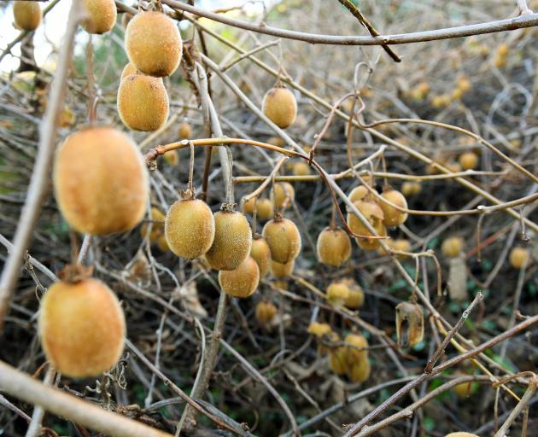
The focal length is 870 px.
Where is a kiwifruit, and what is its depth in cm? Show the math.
Pixel: (100, 181)
Edge pixels: (88, 128), (113, 231)
Size in the image = √((113 - 88)² + (231 - 128)²) = 106 px
Real size ≈ 4.9 cm
Distance = focal length · real size / size in the image = 870 · 4.9 / 106 = 40.2 cm
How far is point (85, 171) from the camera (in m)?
0.395
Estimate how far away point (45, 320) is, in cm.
41.0
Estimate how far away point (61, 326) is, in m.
0.406
